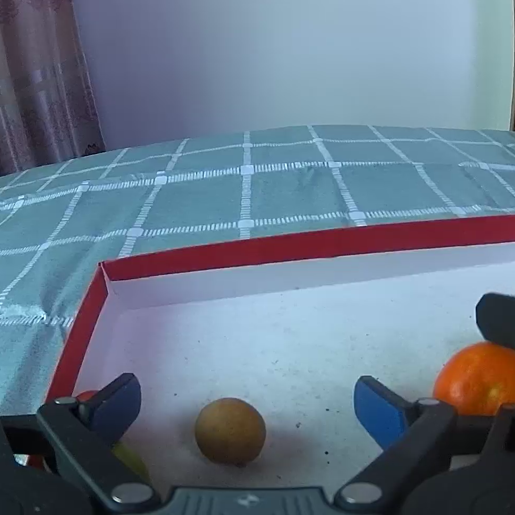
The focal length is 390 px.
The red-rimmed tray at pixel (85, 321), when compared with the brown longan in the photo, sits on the left.
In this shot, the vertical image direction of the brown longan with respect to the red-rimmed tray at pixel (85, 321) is down.
